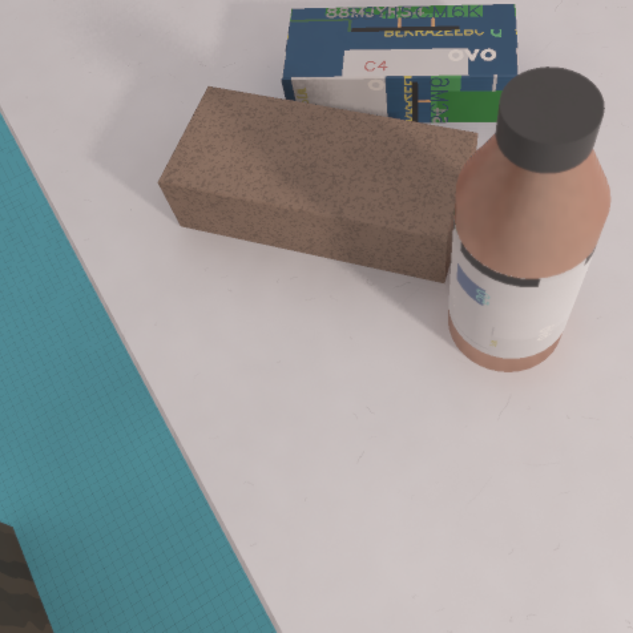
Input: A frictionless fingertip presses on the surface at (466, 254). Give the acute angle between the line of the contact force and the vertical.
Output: 90°
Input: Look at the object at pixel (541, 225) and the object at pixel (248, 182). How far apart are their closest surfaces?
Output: 0.7 cm
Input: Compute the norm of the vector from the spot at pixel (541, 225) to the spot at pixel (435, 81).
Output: 16.2 cm
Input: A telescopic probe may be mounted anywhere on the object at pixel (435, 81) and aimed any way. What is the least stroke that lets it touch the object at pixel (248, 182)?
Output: 1.6 cm
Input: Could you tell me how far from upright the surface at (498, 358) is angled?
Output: 1°
